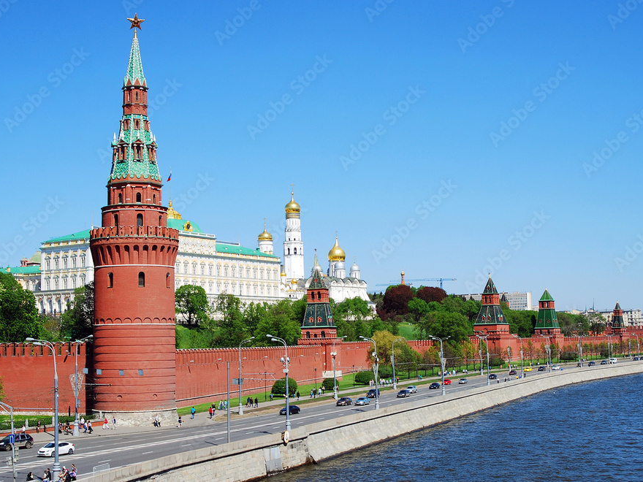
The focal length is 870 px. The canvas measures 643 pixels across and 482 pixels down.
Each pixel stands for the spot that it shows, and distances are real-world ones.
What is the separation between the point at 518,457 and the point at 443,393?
22.3 m

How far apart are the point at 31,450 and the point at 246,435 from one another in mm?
12229

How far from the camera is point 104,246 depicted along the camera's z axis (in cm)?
6103

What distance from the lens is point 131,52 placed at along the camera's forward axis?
2492 inches

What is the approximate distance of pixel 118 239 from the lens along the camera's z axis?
60.6 m

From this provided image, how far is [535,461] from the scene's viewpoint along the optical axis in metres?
52.2

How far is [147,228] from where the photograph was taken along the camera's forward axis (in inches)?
2404

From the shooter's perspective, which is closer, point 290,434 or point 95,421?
point 290,434

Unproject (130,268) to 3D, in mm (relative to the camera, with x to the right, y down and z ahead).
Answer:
(-13270, 1904, 60691)

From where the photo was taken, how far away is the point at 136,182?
61000 millimetres

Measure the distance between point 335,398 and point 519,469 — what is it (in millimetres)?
30020

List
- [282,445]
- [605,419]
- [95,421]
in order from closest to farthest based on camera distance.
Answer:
[282,445] < [95,421] < [605,419]

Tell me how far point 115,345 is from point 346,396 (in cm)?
2391

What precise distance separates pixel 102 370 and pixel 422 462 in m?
23.4

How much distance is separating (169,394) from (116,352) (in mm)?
4715

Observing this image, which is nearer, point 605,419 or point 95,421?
point 95,421

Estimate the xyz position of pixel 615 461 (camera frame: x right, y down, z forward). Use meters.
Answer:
(17.77, 13.36, 52.45)

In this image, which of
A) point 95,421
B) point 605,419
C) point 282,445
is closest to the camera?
point 282,445

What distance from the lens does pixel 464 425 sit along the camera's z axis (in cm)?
6931

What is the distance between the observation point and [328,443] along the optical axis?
2090 inches

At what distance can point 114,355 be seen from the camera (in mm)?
60360

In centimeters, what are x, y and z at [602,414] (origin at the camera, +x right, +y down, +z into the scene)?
(2456, 1517, 7590)
